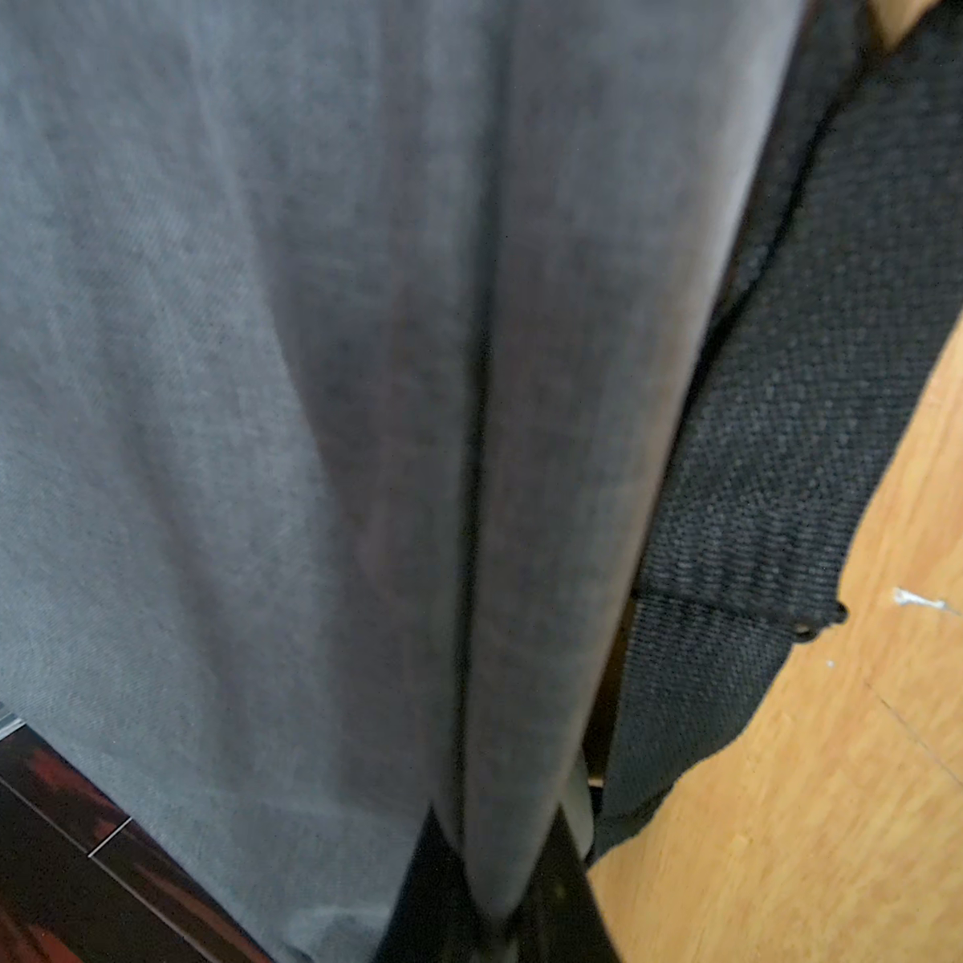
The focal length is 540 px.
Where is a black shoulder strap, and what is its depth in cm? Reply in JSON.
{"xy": [822, 375], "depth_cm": 7.3}
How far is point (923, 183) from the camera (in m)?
0.064
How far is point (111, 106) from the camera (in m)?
0.075
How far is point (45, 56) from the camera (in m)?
0.074
